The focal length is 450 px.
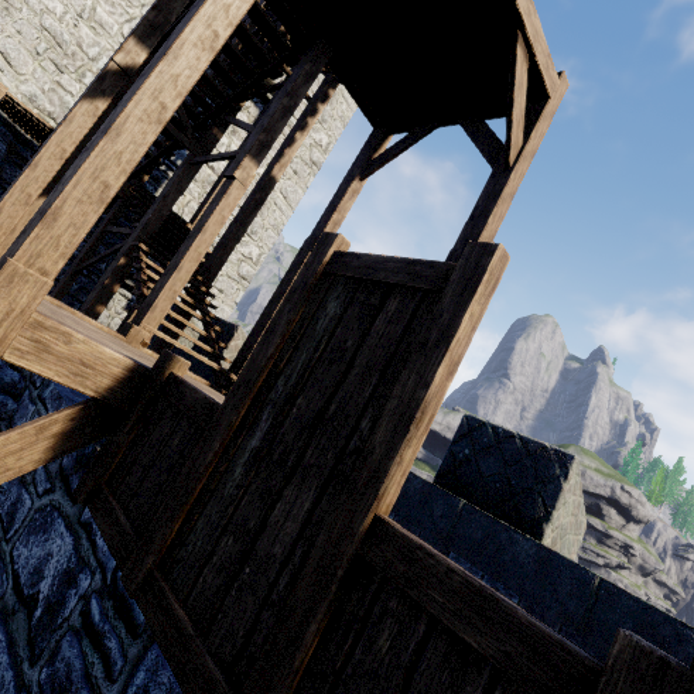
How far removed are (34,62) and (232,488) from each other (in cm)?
1227

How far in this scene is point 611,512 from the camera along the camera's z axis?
7867 centimetres

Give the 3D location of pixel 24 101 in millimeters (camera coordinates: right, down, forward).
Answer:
(-7505, -5711, 9531)

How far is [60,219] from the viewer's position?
2516mm

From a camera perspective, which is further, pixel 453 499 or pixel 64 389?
pixel 453 499

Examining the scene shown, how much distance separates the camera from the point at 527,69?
19.1 feet

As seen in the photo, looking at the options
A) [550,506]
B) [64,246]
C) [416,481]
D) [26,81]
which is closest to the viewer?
[64,246]

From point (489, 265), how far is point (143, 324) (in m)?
5.22

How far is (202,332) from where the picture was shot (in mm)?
7313

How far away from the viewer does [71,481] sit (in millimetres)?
3299

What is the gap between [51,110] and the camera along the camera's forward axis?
33.1ft

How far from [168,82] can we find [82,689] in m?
3.45

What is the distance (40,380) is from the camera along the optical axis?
4692 mm

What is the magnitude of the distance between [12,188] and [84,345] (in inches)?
125

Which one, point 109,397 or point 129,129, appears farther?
point 109,397

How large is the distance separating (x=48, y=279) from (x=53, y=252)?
0.54 ft

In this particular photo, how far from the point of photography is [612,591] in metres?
4.23

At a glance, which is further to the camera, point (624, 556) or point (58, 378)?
point (624, 556)

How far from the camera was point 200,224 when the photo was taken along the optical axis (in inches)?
249

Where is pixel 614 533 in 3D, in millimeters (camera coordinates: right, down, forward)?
(41383, 28884, 77136)

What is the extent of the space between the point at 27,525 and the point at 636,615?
490 centimetres

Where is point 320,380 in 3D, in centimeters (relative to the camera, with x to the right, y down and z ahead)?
(-14, 16, 226)

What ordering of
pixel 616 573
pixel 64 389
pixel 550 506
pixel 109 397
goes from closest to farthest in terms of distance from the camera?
pixel 109 397
pixel 64 389
pixel 550 506
pixel 616 573
